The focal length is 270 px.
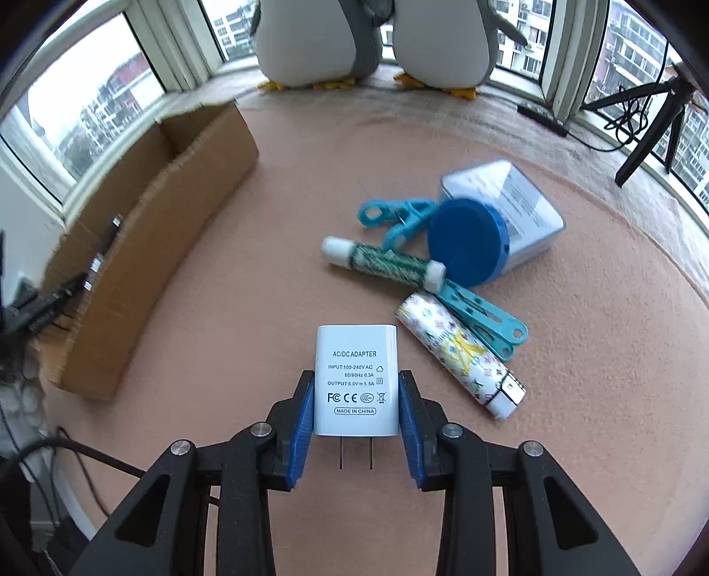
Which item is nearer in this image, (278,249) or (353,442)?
(353,442)

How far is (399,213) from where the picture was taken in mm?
165

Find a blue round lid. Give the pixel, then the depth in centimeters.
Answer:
(468,242), 13.1 centimeters

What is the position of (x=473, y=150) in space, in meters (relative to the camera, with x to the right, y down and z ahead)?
(0.104, -0.138, 0.196)

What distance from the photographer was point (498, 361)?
12.7 cm

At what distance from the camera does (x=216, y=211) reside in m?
0.197

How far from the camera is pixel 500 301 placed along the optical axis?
0.481 feet

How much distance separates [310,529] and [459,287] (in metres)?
0.158

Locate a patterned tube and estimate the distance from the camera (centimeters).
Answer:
[461, 355], 12.7 centimeters

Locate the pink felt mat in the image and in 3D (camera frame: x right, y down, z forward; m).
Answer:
(248,319), at (-0.067, 0.008, 0.161)

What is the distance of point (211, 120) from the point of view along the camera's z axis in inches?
7.30

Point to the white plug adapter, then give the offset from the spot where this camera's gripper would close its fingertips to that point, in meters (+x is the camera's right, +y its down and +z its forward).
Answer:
[356, 381], offset (-0.001, -0.008, -0.026)

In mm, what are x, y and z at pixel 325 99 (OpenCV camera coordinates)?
(-37, -249, 257)

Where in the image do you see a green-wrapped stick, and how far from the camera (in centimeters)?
(383, 262), 14.3 centimeters

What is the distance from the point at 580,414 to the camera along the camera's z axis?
114 millimetres

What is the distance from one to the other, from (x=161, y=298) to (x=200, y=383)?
83 millimetres

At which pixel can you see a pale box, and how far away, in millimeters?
[510, 208], 140 millimeters

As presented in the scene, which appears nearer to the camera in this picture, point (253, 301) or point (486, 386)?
point (486, 386)

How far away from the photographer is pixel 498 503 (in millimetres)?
105

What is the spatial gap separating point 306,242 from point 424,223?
0.253ft

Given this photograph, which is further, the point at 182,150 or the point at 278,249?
the point at 182,150

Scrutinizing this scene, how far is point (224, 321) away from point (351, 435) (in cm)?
11.4

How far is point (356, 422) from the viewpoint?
9.7 cm
